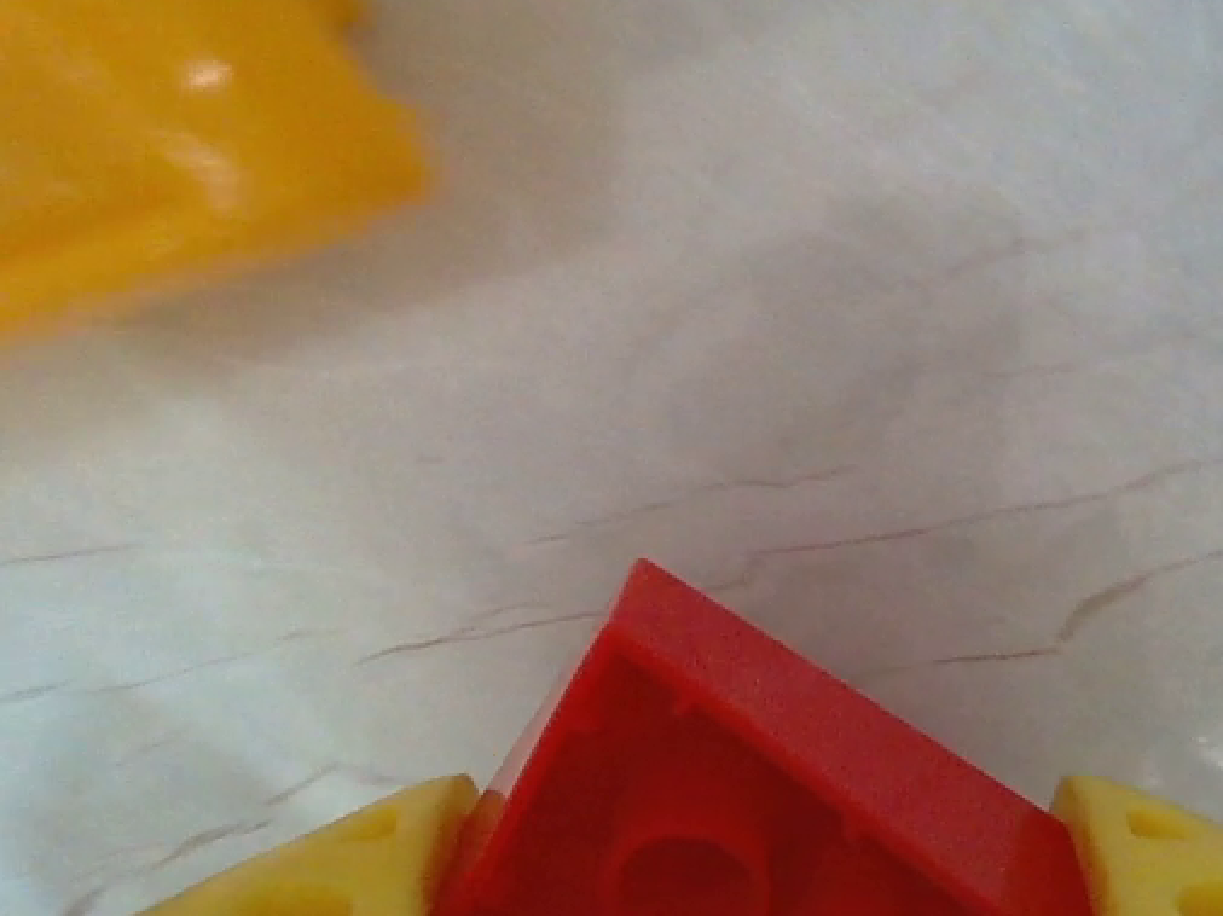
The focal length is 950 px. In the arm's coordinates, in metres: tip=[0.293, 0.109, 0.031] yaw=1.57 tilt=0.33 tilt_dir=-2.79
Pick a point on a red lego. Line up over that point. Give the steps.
Red lego: pixel (764, 873)
Spot straight below the gripper: (767, 847)
Error right in the image: about 0.002 m
Error up in the image: about 0.010 m, ignoring height (the point only appears below the landing spot because of the viewpoint)
Image right, in the arm's axes = (cos(yaw), sin(yaw)) = (cos(1.57), sin(1.57)) = (0.001, 1.000)
Image up, in the arm's axes = (-sin(yaw), cos(yaw)) = (-1.000, 0.001)
Move = error right * image right + error up * image up = 0.002 * (0.001, 1.000) + 0.010 * (-1.000, 0.001) = (-0.010, 0.002) m
New position = tip + move = (0.293, 0.109) + (-0.010, 0.002) = (0.283, 0.111) m
Distance to move = sqrt((-0.010)^2 + 0.002^2) = 0.010 m
Lined up already (within 0.02 m)? 0.010 < 0.02, so yes
